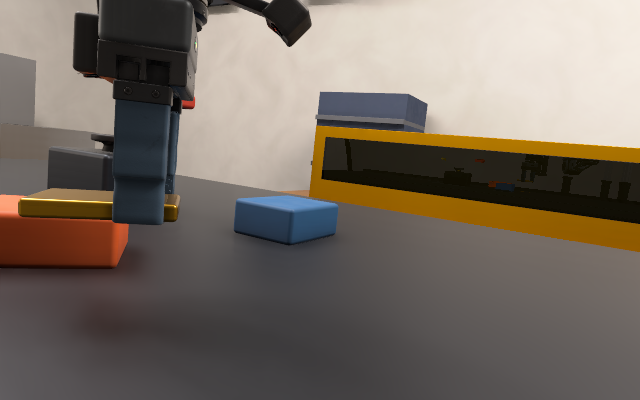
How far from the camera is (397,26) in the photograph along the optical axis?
2490mm

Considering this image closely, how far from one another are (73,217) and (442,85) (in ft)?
7.75

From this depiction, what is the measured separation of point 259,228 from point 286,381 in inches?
13.96

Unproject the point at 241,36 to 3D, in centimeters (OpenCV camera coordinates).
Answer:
(-56.5, -117.7, 307.6)

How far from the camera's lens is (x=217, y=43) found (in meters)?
3.19

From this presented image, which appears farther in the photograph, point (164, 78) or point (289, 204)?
point (289, 204)

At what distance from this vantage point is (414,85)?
2.46m

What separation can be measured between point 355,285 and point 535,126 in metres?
2.08

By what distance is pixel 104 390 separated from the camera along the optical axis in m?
0.21

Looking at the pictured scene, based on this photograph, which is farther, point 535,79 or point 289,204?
point 535,79

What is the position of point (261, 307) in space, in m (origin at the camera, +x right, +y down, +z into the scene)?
(-0.046, 0.085, 0.336)

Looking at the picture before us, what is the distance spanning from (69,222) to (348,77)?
2.46 metres

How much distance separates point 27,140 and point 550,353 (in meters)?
3.01

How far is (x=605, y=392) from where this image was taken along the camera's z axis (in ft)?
0.85

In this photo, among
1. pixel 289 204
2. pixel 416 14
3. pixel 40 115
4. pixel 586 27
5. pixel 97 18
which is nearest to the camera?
pixel 97 18

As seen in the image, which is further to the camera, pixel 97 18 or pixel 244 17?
pixel 244 17

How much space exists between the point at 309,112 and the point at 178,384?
8.800 ft

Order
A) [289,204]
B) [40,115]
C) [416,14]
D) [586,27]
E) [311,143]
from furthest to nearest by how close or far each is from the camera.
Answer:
[40,115]
[311,143]
[416,14]
[586,27]
[289,204]

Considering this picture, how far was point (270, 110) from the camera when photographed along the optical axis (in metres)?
2.98

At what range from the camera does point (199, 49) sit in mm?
3289

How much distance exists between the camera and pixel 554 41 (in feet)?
6.87

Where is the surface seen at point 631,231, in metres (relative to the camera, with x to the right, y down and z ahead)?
(1.052, 0.106, 1.442)

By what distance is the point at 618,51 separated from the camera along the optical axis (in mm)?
1967
